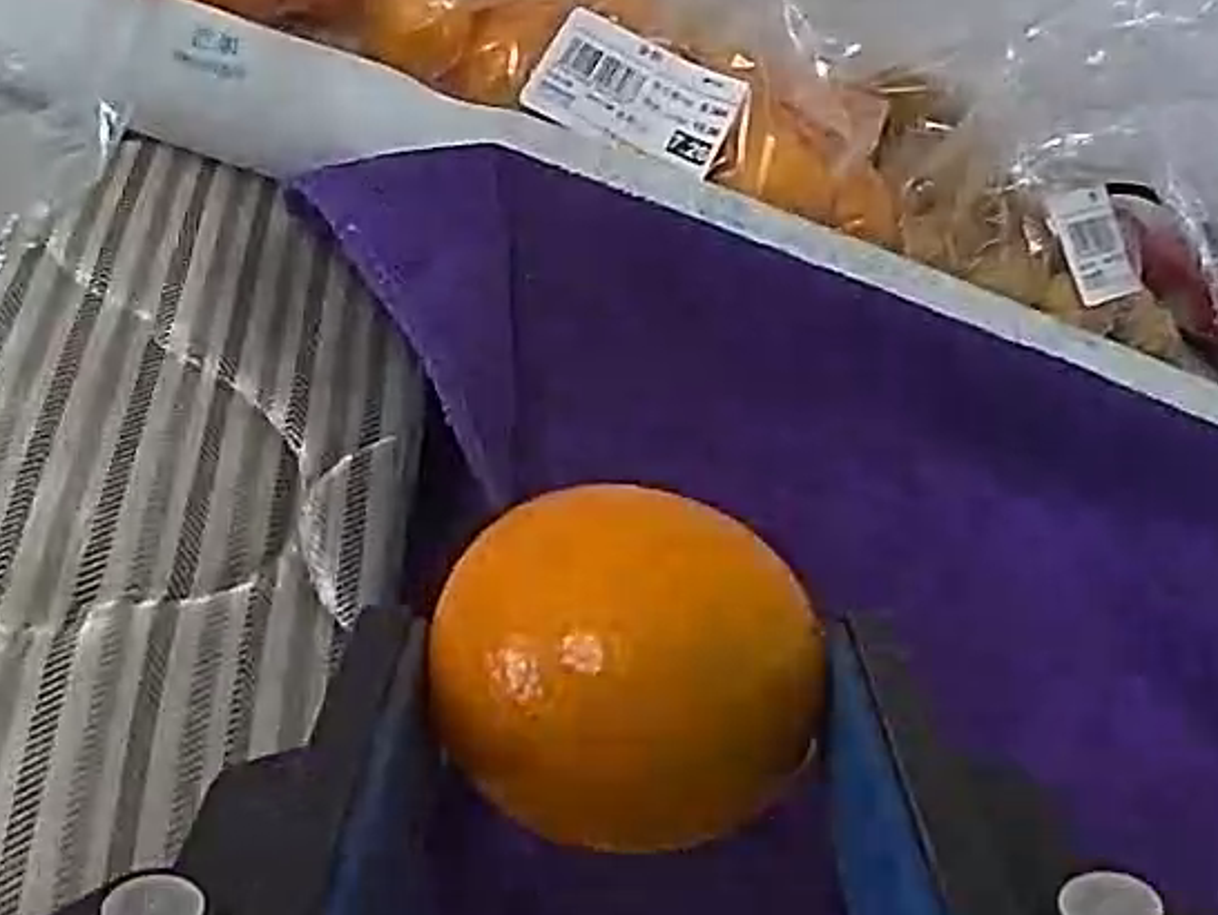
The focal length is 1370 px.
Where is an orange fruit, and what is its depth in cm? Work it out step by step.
Position in the image: (616, 646)
Edges: (427, 668), (824, 668)
Size in the image = 824 - 427 = 397 px
True size ~ 3.4 cm
Distance = focal length * true size / size in the image = 1370 * 3.4 / 397 = 11.7 cm
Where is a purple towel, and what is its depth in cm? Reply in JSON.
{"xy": [1136, 605], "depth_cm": 32.5}
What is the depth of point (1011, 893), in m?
0.08
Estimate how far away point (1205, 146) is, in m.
0.43
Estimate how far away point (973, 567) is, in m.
0.32
